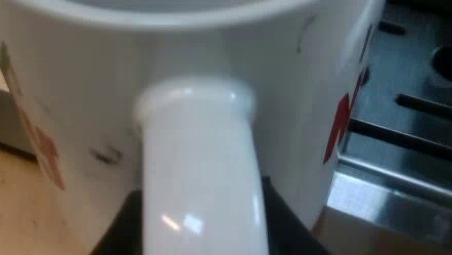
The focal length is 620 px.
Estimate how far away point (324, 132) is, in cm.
13.6
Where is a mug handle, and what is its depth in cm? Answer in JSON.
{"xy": [201, 182], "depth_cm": 8.7}
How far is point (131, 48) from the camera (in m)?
0.094
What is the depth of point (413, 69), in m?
0.223
